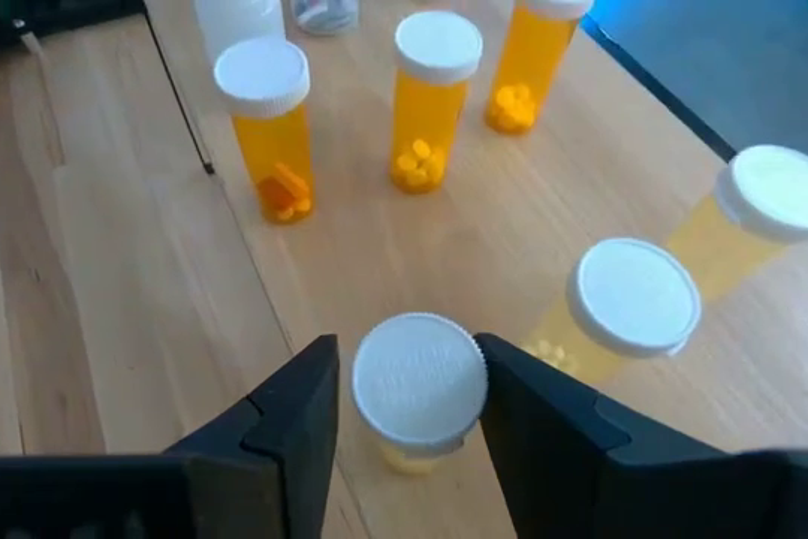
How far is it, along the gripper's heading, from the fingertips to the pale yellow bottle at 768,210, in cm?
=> 1.8cm
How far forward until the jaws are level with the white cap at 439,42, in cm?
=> 6.3cm
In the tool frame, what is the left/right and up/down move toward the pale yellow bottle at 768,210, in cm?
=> right 8.6cm; up 2.9cm
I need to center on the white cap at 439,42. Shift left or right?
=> right
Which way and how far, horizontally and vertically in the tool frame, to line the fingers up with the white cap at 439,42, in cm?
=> right 1.1cm; up 6.9cm
